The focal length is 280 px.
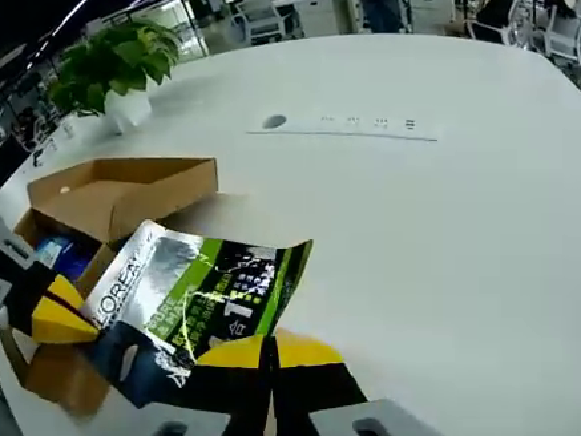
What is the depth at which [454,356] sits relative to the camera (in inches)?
6.26

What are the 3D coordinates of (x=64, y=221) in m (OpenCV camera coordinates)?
(-0.253, 0.005, 0.240)

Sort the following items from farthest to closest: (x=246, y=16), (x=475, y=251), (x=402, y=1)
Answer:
(x=246, y=16) → (x=402, y=1) → (x=475, y=251)

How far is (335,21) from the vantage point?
7.707ft

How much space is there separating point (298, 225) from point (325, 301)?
0.288 feet

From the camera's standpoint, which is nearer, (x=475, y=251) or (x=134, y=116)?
(x=475, y=251)

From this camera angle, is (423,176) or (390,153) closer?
(423,176)

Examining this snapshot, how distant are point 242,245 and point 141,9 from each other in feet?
23.085

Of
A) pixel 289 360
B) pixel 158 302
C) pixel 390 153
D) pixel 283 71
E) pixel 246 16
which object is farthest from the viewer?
pixel 246 16

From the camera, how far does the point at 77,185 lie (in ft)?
1.277

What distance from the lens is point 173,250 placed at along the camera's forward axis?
7.03 inches

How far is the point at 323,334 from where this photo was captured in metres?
0.199

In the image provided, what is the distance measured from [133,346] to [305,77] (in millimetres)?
572

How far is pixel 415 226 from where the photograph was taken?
0.243 metres

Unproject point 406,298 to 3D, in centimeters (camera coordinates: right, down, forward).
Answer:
(9.2, 6.3, 20.1)

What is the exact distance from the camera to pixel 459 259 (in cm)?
20.9

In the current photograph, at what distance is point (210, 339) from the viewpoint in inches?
5.21

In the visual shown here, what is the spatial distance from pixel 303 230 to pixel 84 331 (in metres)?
0.209

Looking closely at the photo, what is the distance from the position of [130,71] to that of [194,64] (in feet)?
1.767

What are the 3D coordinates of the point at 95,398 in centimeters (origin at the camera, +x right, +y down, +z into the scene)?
(-17.8, 17.2, 17.3)

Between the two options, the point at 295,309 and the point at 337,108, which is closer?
the point at 295,309

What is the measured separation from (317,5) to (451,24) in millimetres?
1376

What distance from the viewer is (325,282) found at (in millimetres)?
229
